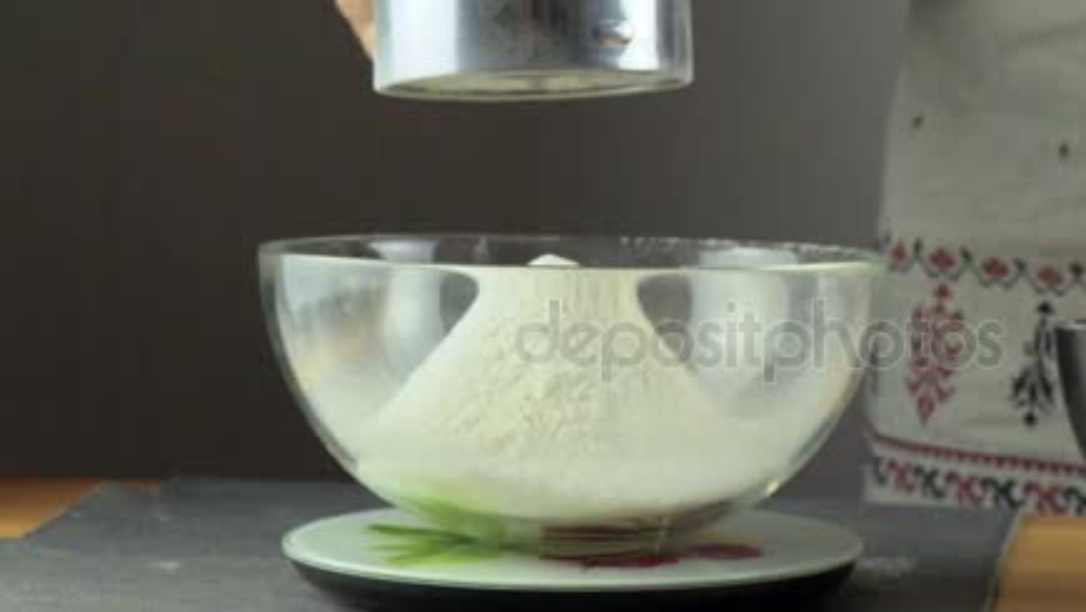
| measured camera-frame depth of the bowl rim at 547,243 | 125 centimeters |
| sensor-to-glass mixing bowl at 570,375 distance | 108 centimeters |
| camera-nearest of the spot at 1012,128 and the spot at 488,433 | the spot at 488,433 |
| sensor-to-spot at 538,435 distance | 108 centimeters |
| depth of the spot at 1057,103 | 166 centimeters |
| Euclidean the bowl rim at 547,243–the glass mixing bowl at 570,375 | 18 centimeters |
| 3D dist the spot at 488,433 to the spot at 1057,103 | 63 centimeters |
